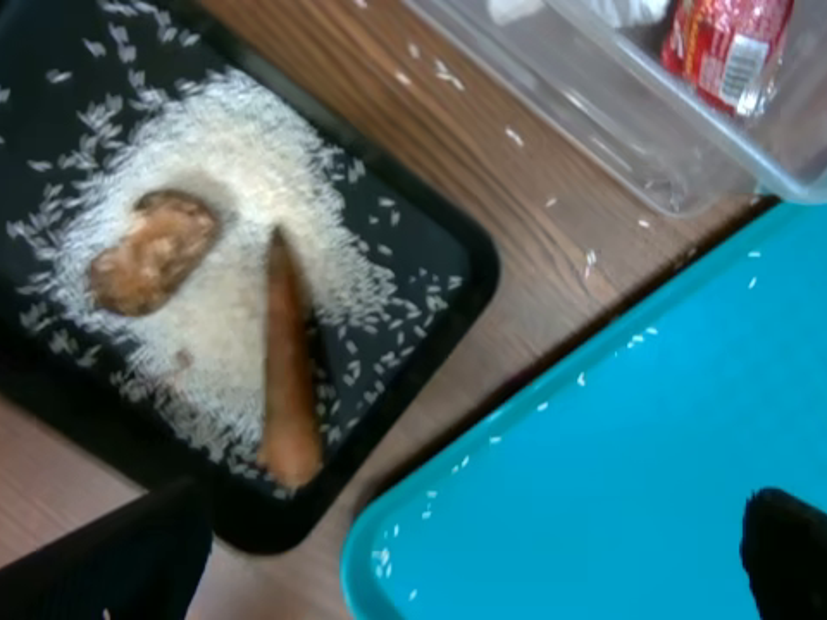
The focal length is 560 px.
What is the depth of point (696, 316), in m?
0.301
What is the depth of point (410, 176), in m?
0.277
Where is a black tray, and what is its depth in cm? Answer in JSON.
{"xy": [38, 28], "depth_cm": 25.5}
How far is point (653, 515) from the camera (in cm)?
31.1
